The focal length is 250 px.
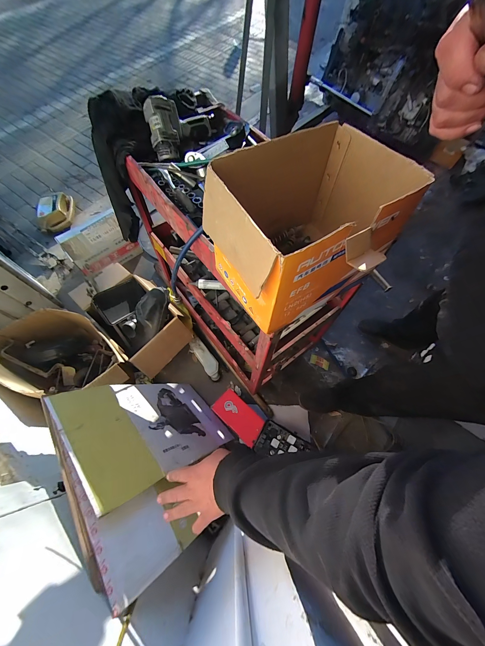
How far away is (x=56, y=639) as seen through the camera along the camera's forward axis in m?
0.368

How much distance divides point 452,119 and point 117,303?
1169 millimetres

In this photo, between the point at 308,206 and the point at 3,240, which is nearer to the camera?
the point at 308,206

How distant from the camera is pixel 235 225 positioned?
0.312m

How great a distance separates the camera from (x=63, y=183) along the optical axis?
1802 mm

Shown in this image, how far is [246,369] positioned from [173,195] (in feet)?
2.402

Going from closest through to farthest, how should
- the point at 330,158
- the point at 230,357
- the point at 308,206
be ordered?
1. the point at 330,158
2. the point at 308,206
3. the point at 230,357

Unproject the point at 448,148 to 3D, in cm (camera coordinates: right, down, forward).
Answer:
(150.4, -127.5, 180.4)

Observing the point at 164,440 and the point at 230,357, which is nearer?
the point at 164,440

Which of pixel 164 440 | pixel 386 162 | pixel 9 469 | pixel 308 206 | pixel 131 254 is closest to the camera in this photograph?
pixel 386 162

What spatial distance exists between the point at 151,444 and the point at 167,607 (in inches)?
14.02

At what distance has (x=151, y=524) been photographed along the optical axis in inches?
22.39

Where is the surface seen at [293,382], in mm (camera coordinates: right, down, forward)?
(249, 293, 1212)

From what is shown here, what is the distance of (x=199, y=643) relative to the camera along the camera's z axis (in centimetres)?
49.7

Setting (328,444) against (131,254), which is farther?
(131,254)

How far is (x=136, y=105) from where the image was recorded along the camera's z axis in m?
0.647

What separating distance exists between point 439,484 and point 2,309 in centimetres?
154.7

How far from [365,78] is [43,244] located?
2.318 metres

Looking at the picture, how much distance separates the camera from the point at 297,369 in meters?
1.241

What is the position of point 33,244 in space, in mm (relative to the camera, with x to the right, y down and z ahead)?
(-1314, -495, 1550)

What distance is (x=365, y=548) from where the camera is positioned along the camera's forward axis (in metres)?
0.198

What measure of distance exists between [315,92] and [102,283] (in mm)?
2395

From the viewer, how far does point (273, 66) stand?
1.102 metres
